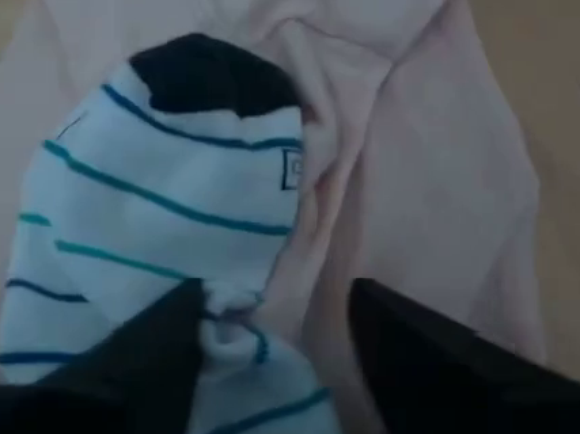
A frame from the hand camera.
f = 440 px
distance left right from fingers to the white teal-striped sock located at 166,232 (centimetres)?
left by 2.7
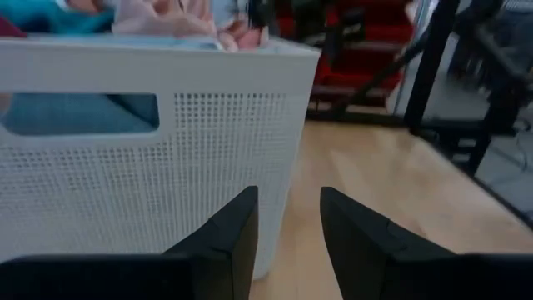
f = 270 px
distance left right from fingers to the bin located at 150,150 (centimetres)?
left by 8.7
